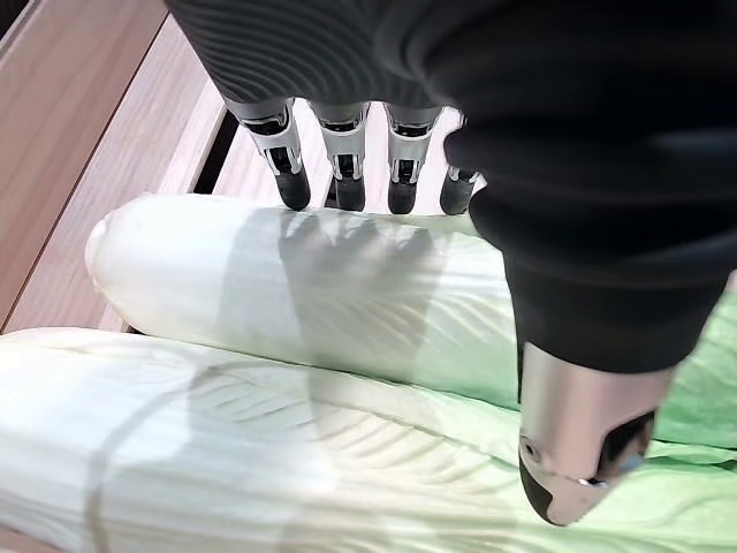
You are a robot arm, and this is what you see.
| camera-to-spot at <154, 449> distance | 12.2 cm |
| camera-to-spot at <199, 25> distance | 7.4 cm |
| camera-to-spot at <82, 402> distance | 13.1 cm |
